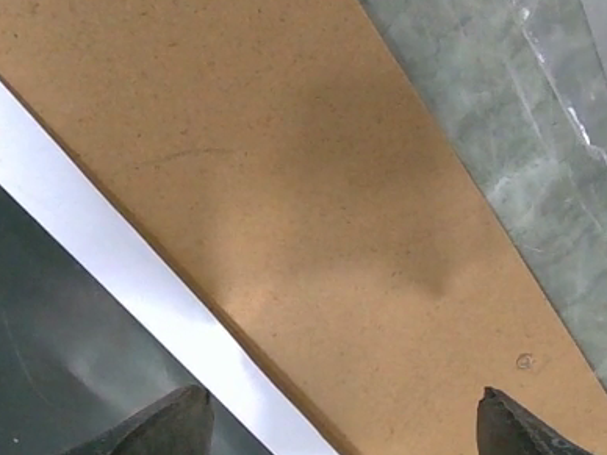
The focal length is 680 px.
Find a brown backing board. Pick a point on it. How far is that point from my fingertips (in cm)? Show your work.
Where the fingertips would meet: at (341, 398), depth ≈ 14.9 cm
Brown backing board: at (193, 57), depth ≈ 13.9 cm
Ahead = object depth − fingertip depth = 13.9 − 14.9 = -1.0 cm
Right of the fingertips ≈ -3.0 cm
Down from the fingertips ≈ -7.1 cm
Total distance = √(ahead² + right² + down²) = √((-1.0)² + (-3.0)² + (-7.1)²) = 7.8 cm
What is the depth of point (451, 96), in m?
0.152
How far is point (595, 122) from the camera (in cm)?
16.0
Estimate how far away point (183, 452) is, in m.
0.127
